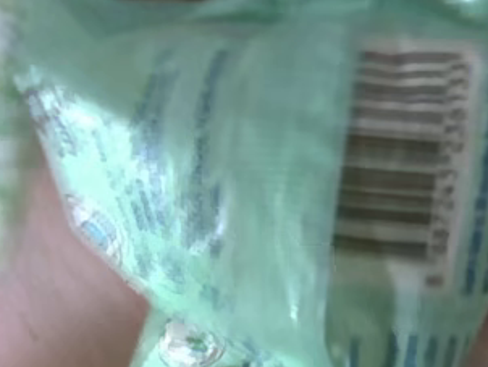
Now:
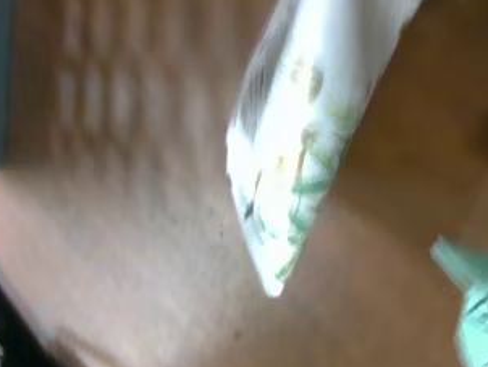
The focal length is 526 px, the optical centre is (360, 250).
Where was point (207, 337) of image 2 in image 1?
[0, 335]
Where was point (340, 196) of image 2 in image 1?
hidden
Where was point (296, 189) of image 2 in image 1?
out of view
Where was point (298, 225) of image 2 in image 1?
out of view
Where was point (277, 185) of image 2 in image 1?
out of view
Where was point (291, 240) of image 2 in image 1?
out of view
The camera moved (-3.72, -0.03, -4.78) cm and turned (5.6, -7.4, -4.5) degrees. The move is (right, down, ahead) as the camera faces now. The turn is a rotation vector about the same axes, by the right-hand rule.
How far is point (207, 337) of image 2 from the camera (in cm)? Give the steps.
In image 1: (0, 335)
Lens distortion: small
With the camera's turn undone = (0, 335) rotated by (-5.6, 7.4, 4.5) degrees = (80, 356)
Disparity in x = 80 - 207 = -127 px
Pixels from centre = 80 - 360 = -280 px
Depth = (focal length * move right - pixels from centre * move ahead) / disparity = (526 * (-3.72) - (-280) * (-4.78)) / (-127) = (-1956.72 - 1338.4) / (-127) = -3295.12 / (-127) = 25.9 cm
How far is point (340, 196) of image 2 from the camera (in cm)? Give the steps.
In image 1: hidden, so can't triangulate
Depth by eye: about 18.9 cm
